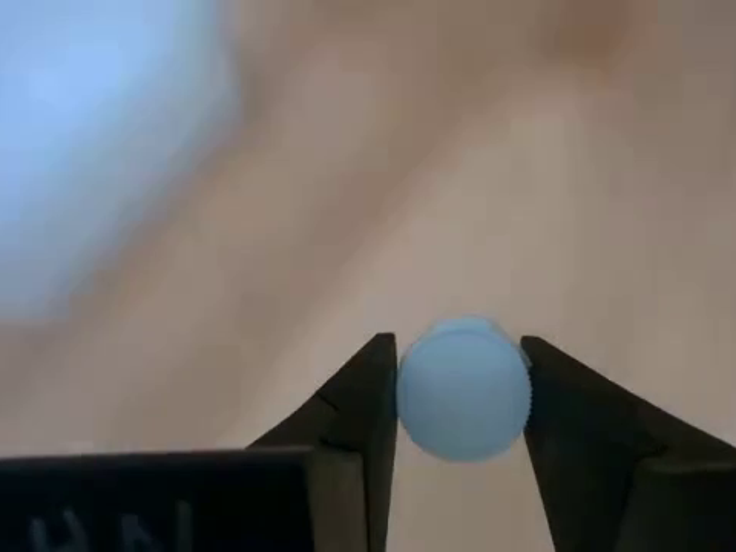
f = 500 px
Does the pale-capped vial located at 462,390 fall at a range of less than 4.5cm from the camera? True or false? false
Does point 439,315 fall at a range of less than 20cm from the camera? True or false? false
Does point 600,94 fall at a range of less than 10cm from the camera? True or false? false
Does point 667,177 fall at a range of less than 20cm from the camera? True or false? false
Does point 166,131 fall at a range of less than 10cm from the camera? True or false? false
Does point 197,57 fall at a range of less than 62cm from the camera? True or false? true
